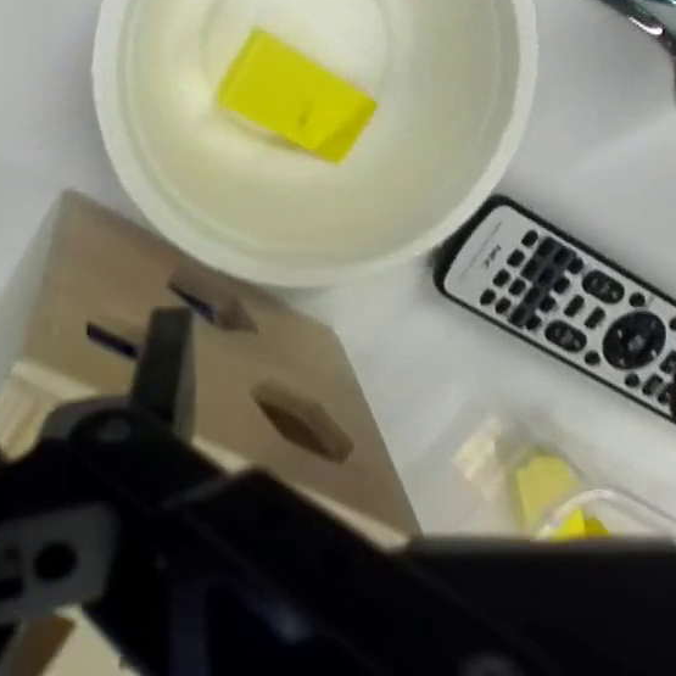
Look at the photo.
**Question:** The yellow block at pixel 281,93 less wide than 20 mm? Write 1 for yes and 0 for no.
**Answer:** 0

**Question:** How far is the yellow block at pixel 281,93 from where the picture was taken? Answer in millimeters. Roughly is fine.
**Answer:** approximately 357 mm

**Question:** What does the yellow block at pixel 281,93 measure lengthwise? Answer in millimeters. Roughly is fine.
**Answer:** approximately 60 mm

